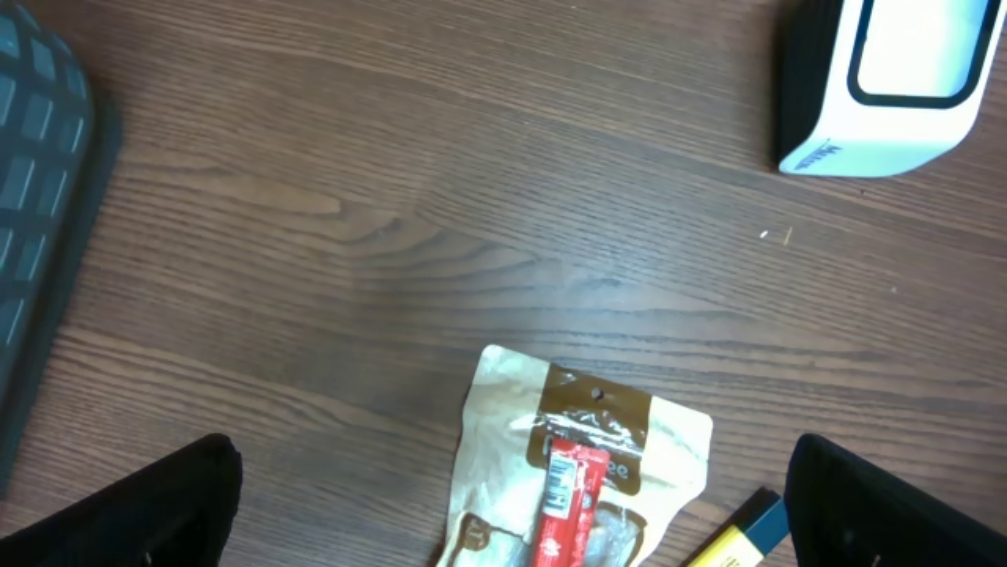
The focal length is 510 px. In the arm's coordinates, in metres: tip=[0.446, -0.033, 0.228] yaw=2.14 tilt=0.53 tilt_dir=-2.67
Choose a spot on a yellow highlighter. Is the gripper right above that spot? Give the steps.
Yellow highlighter: pixel (746, 542)
Where the gripper would land: (484, 363)
Error right in the image: about 0.164 m
Error up in the image: about -0.107 m
Image right, in the arm's axes = (cos(yaw), sin(yaw)) = (cos(2.14), sin(2.14)) = (-0.539, 0.842)
Image up, in the arm's axes = (-sin(yaw), cos(yaw)) = (-0.842, -0.539)
Move = error right * image right + error up * image up = 0.164 * (-0.539, 0.842) + (-0.107) * (-0.842, -0.539) = (0.002, 0.196) m
Target = tip + move = (0.446, -0.033) + (0.002, 0.196) = (0.448, 0.163) m
Length of the move = sqrt(0.002^2 + 0.196^2) = 0.196 m
Lined up (within 0.02 m)? 0.196 >= 0.02, so no
